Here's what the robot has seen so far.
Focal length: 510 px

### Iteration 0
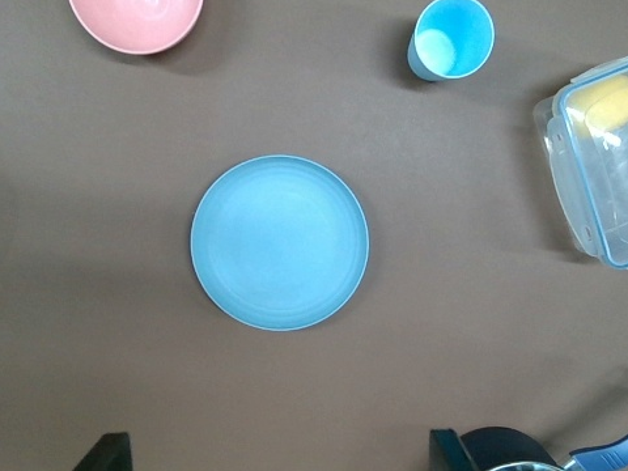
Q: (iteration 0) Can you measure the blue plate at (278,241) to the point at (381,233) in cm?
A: 12.1 centimetres

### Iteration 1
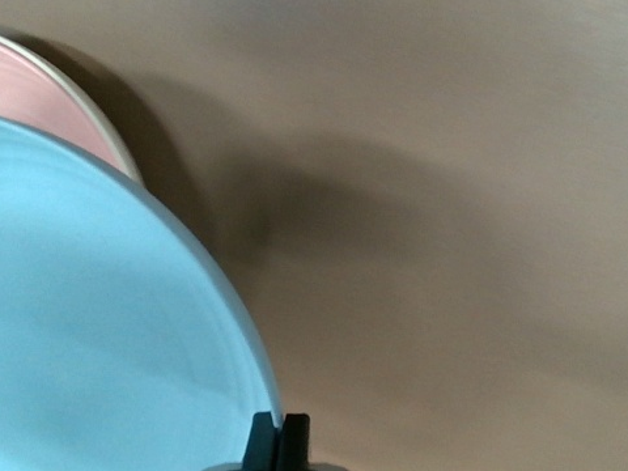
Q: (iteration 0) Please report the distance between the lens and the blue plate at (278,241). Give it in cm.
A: 58.6 centimetres
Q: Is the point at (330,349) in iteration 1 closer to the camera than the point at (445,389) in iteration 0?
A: yes
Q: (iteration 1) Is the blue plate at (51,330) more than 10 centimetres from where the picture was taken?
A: yes
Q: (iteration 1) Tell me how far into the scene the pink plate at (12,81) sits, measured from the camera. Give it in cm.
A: 27.1 centimetres
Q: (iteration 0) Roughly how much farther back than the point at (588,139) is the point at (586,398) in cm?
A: 10.7 centimetres
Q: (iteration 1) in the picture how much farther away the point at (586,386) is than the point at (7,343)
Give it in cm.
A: 5.6 centimetres
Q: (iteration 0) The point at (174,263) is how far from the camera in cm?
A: 59.1 centimetres
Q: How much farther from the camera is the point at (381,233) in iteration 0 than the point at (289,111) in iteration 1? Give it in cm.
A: 34.9 centimetres
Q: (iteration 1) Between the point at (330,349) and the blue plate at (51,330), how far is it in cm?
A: 15.6 centimetres
